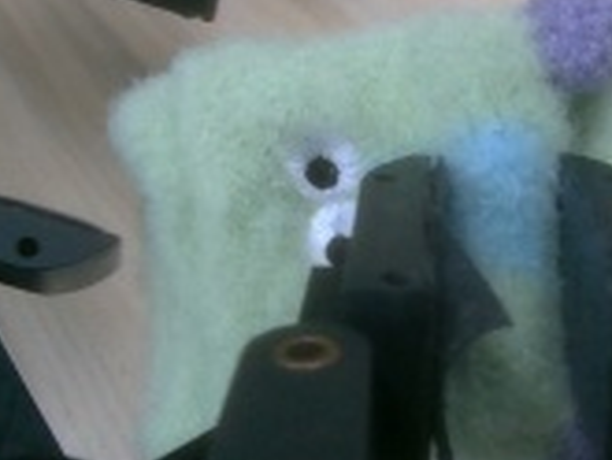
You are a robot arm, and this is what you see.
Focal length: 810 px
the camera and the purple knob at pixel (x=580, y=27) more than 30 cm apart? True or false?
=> False.
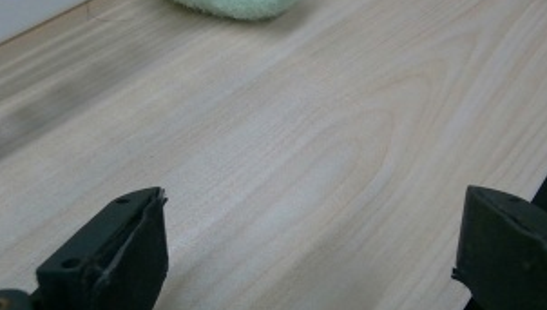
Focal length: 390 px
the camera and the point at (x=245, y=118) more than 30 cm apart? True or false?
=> False.
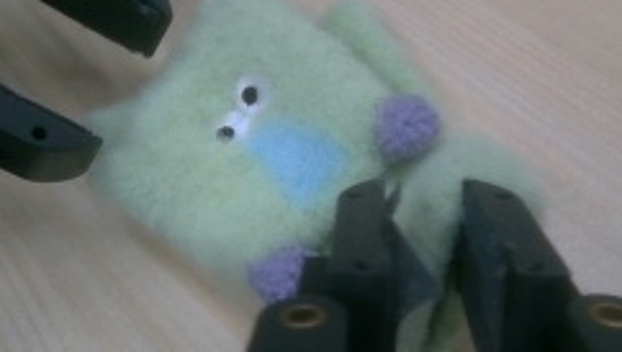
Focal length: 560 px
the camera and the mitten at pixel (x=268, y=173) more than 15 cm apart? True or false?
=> False.
